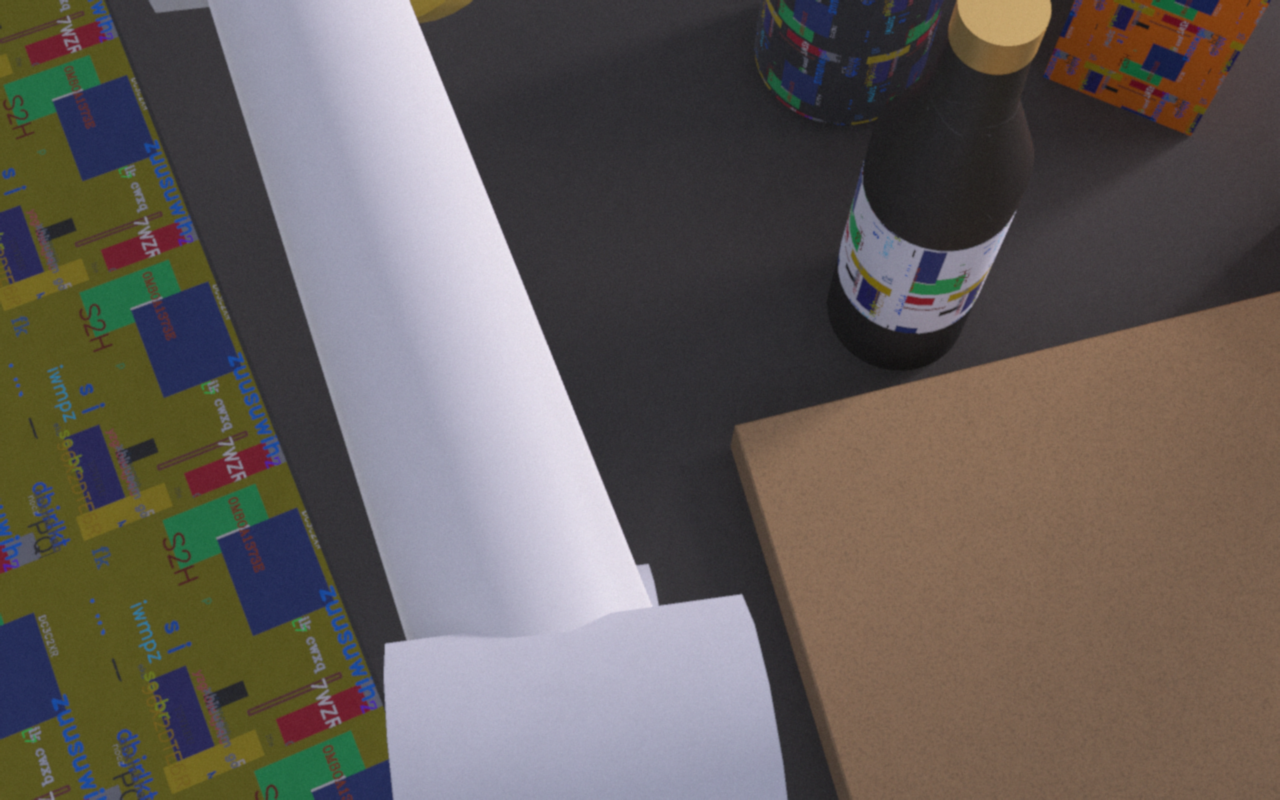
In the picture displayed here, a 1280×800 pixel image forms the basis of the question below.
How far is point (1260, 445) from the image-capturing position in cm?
76.4

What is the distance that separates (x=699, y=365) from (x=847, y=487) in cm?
9.0

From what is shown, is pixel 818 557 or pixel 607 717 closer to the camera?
pixel 607 717

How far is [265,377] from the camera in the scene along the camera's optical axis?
2.604 ft

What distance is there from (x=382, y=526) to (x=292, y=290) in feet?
1.46

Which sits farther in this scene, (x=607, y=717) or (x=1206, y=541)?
(x=1206, y=541)

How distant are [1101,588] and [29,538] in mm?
1031

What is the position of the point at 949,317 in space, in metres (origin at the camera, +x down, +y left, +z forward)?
(-0.033, -0.125, 0.757)

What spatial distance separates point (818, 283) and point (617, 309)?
0.09 meters

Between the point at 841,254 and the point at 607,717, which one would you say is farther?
the point at 841,254

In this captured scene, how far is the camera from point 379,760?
4.778 feet

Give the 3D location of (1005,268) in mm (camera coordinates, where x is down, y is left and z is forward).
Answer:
(-58, -160, 821)

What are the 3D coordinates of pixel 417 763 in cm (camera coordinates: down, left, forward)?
(6.4, 3.9, 32.8)

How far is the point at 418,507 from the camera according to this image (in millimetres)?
372

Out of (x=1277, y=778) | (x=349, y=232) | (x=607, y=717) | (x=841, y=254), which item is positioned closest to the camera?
(x=607, y=717)

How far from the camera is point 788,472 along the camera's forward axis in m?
0.76

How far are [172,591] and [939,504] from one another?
90.7cm

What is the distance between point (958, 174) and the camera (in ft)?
2.15

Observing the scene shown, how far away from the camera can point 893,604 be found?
0.74 m

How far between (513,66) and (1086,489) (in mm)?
319

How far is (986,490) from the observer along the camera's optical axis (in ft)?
2.48

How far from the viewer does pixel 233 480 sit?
1.54 m

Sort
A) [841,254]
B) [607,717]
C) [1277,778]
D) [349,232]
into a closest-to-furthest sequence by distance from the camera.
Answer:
[607,717] → [349,232] → [1277,778] → [841,254]
